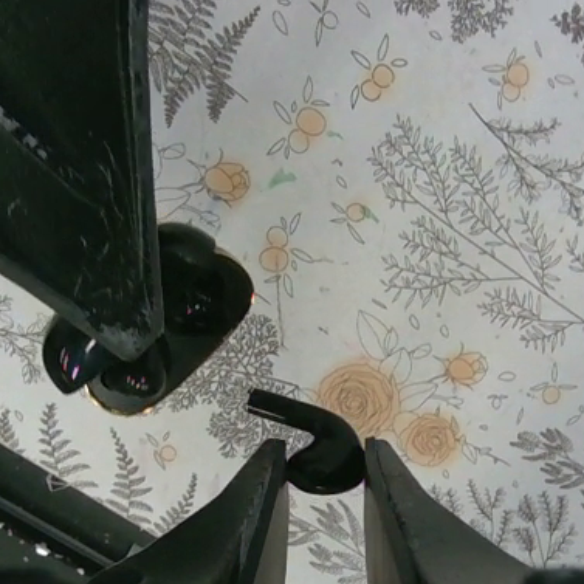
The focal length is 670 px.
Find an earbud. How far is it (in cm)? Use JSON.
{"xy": [78, 360], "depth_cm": 15.8}
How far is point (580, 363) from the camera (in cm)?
33.1
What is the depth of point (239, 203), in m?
0.292
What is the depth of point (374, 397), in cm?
32.0
